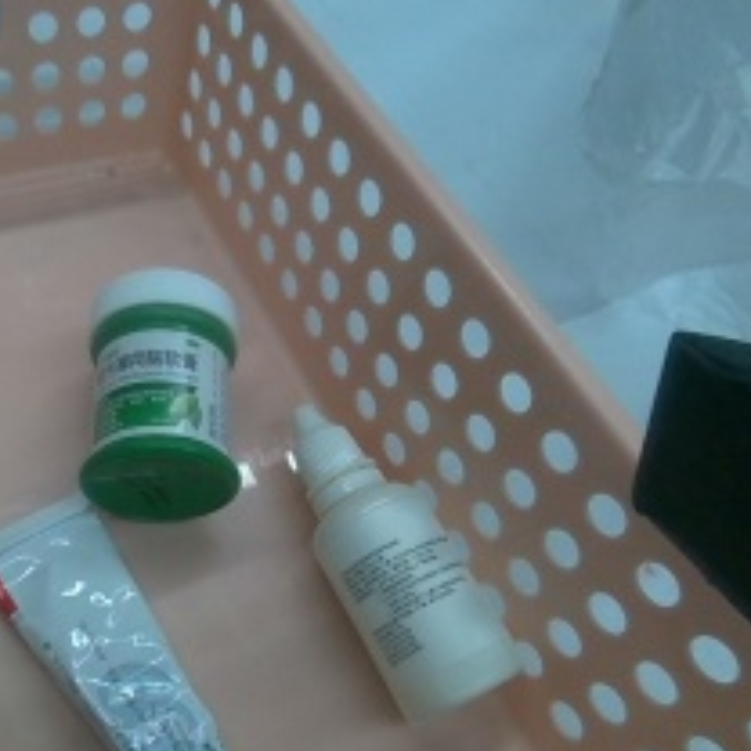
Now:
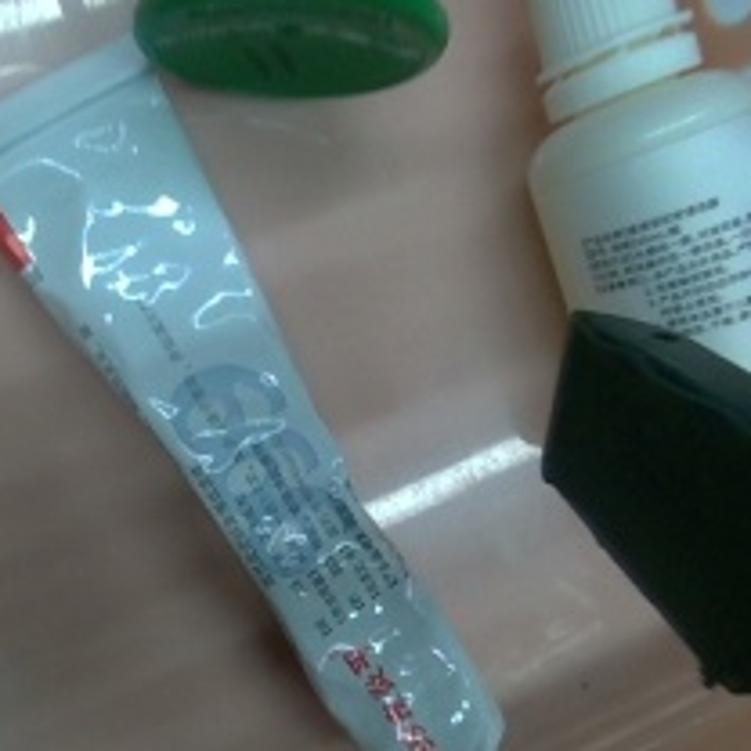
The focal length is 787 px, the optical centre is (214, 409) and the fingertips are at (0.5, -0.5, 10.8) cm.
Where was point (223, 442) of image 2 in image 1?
[132, 709]
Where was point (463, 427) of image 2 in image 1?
[304, 725]
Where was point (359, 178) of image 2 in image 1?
[218, 562]
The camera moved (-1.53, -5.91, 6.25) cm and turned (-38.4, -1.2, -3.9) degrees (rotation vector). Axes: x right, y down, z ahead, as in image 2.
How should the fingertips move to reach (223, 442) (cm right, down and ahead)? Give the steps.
Match in image 1: (132, 709)
Lens distortion: small
Without the rotation = (132, 709) rotated by (38.4, 1.2, 3.9) degrees = (149, 155)
Shift in y = 155 − 442 = -287 px
Pixels from centre = 155 − 409 = -254 px
Depth = (focal length × move down − pixels from centre × move ahead) ÷ shift = (787 × (-5.91) − (-254) × 6.25) ÷ (-287) = (-4651.17 − (-1587.5)) ÷ (-287) = -3063.67 ÷ (-287) = 10.7 cm
Right of the camera = (x − centre x) × depth ÷ focal length = (223 − 214) × 10.7 ÷ 787 = 0.1 cm
Down from the camera = (y − centre y) × depth ÷ focal length = (442 − 409) × 10.7 ÷ 787 = 0.4 cm
Offset = (right, down, depth) − fingertips = (0.1, 0.4, 10.7) − (0.5, -0.5, 10.8) = (-0.4, 0.9, -0.1) cm
If I closed now, would that point be between the fingertips? yes
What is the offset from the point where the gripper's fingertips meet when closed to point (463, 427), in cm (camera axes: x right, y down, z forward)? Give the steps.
Match in image 1: (304, 725)
Lens distortion: small
Without the rotation = (304, 725) rotated by (38.4, 1.2, 3.9) degrees = (315, 182)
Shift in y = 182 − 427 = -245 px
Pixels from centre = 182 − 409 = -227 px
Depth = (focal length × move down − pixels from centre × move ahead) ÷ shift = (787 × (-5.91) − (-227) × 6.25) ÷ (-245) = (-4651.17 − (-1418.75)) ÷ (-245) = -3232.42 ÷ (-245) = 13.2 cm
Right of the camera = (x − centre x) × depth ÷ focal length = (463 − 214) × 13.2 ÷ 787 = 4.2 cm
Down from the camera = (y − centre y) × depth ÷ focal length = (427 − 409) × 13.2 ÷ 787 = 0.3 cm
Offset = (right, down, depth) − fingertips = (4.2, 0.3, 13.2) − (0.5, -0.5, 10.8) = (3.7, 0.8, 2.4) cm
If I closed now, would that point be between the fingertips? no
